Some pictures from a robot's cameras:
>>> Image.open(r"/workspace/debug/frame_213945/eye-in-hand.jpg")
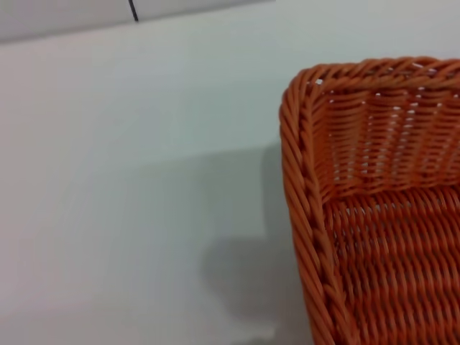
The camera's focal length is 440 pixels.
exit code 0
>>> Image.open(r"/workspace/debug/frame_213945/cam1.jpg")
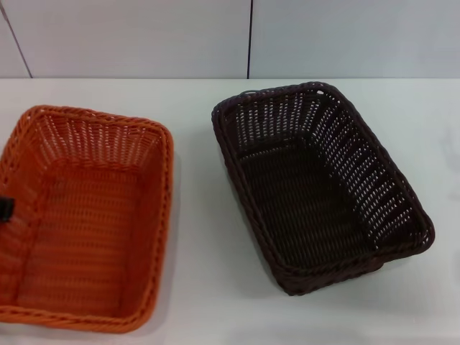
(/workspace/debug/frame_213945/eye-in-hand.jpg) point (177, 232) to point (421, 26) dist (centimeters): 33.2
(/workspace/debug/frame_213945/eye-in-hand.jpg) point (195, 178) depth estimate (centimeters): 40.0
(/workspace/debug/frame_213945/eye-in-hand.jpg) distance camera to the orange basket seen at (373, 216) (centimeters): 34.9
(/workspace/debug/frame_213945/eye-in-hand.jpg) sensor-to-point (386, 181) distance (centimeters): 35.6
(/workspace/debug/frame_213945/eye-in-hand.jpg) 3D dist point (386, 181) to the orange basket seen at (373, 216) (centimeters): 3.1
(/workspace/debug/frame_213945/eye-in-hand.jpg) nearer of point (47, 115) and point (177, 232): point (177, 232)
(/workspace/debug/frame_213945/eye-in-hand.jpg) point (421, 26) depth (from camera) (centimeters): 46.1
